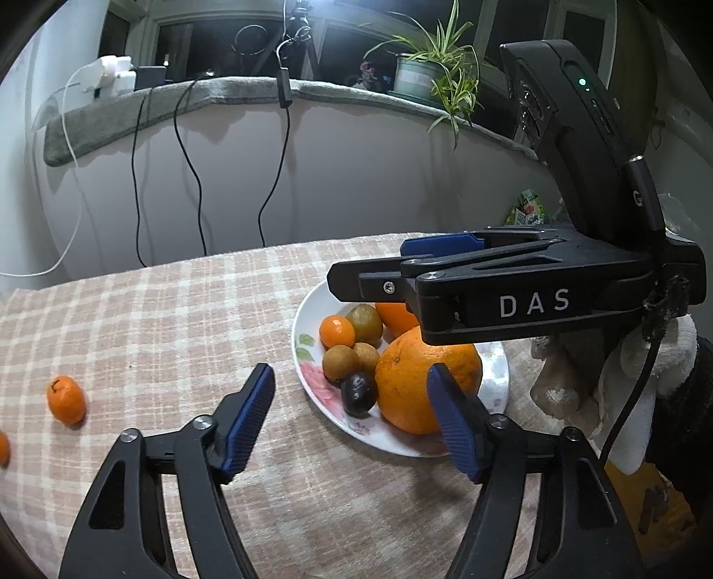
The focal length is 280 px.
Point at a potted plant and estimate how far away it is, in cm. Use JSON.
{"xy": [424, 76], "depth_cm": 42.0}
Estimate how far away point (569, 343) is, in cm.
9.7
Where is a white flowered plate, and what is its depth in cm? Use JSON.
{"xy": [308, 356], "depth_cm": 18.2}
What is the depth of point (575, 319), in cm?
5.8
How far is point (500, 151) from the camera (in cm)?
56.9
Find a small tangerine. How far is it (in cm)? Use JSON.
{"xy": [338, 332], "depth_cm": 19.0}
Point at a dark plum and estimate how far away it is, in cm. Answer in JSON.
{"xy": [359, 392], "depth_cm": 15.4}
